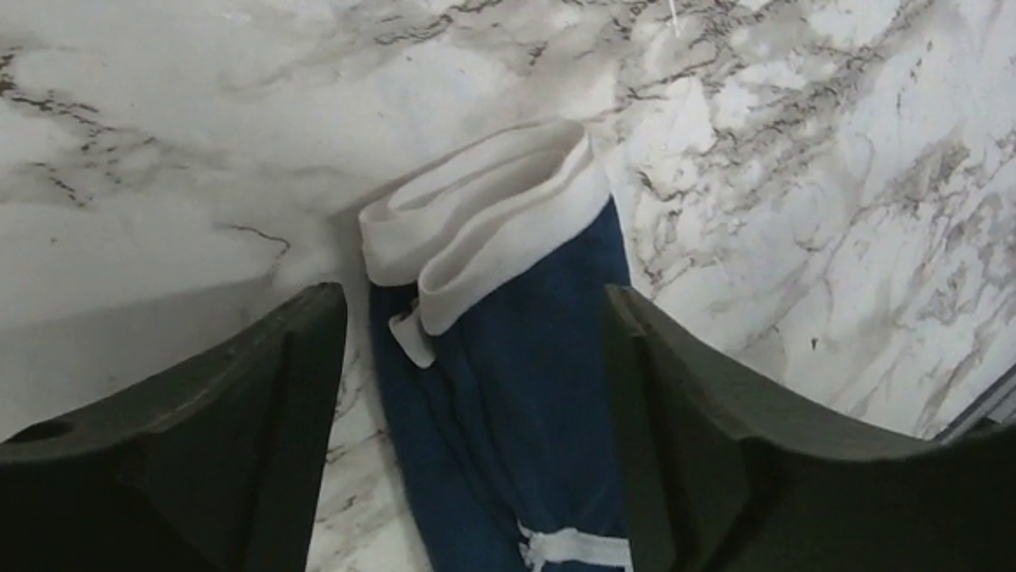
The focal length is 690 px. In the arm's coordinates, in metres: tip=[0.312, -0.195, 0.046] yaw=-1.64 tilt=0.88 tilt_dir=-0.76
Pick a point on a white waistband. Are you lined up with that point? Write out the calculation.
White waistband: pixel (479, 216)
Spot straight below the gripper: (423, 279)
Gap right in the picture ≈ 0.017 m
Gap up in the picture ≈ 0.013 m
Picture right, in the arm's axes = (cos(yaw), sin(yaw)) = (cos(-1.64), sin(-1.64)) = (-0.069, -0.998)
Picture up, in the arm's axes = (-sin(yaw), cos(yaw)) = (0.998, -0.069)
Move = gap right × picture right + gap up × picture up = 0.017 × (-0.069, -0.998) + 0.013 × (0.998, -0.069) = (0.012, -0.018) m
Target = tip + move = (0.312, -0.195) + (0.012, -0.018) = (0.324, -0.213) m
Distance to move = √(0.012² + (-0.018)²) = 0.022 m
Lined up (within 0.02 m)? 0.022 ≥ 0.02, so no
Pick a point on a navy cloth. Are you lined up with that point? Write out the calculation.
Navy cloth: pixel (502, 436)
Spot straight below the gripper: (423, 279)
Gap right in the picture ≈ 0.021 m
Gap up in the picture ≈ -0.049 m
Picture right, in the arm's axes = (cos(yaw), sin(yaw)) = (cos(-1.64), sin(-1.64)) = (-0.069, -0.998)
Picture up, in the arm's axes = (-sin(yaw), cos(yaw)) = (0.998, -0.069)
Move = gap right × picture right + gap up × picture up = 0.021 × (-0.069, -0.998) + (-0.049) × (0.998, -0.069) = (-0.050, -0.018) m
Target = tip + move = (0.312, -0.195) + (-0.050, -0.018) = (0.262, -0.213) m
Distance to move = √((-0.050)² + (-0.018)²) = 0.053 m
Lined up (within 0.02 m)? 0.053 ≥ 0.02, so no
